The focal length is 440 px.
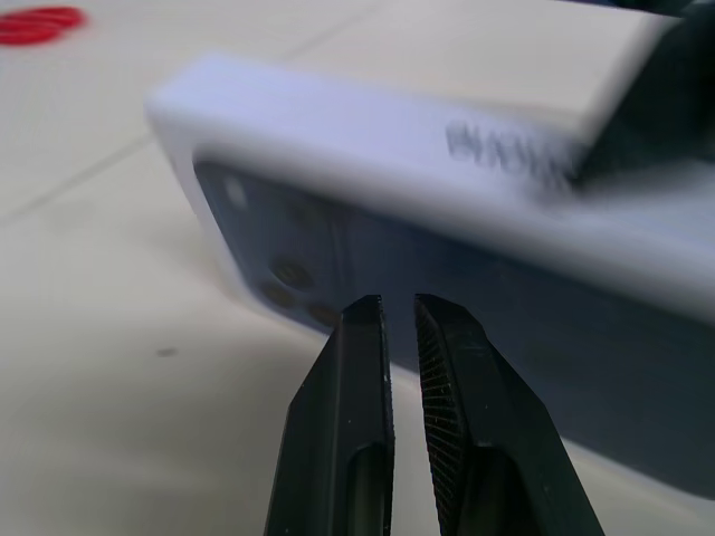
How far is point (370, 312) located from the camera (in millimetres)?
81

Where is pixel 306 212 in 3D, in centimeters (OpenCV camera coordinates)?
(-1.2, -1.4, 10.6)

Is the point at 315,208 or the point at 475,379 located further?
the point at 315,208

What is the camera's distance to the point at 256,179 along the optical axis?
106mm

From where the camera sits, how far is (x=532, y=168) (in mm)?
84

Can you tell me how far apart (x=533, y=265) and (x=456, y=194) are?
0.020m

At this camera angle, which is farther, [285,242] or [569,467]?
[285,242]

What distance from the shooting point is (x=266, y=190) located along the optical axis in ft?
0.351

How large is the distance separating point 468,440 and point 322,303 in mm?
84

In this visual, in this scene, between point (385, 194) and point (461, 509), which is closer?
point (461, 509)

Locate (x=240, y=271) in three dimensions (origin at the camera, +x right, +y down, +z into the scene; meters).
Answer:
(-0.039, 0.001, 0.146)

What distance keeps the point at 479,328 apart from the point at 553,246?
21mm

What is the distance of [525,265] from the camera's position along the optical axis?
8.5 centimetres

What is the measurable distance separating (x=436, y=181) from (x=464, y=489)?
5.4cm

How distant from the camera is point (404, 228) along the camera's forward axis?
94mm

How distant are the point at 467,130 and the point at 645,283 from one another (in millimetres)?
45

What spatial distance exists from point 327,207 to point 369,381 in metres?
0.048

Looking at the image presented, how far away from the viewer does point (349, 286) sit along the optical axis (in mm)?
121

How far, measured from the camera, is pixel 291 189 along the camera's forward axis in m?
0.103

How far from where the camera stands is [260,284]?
14.6 cm

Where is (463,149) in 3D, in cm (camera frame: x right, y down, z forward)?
(2.1, -2.5, 8.9)
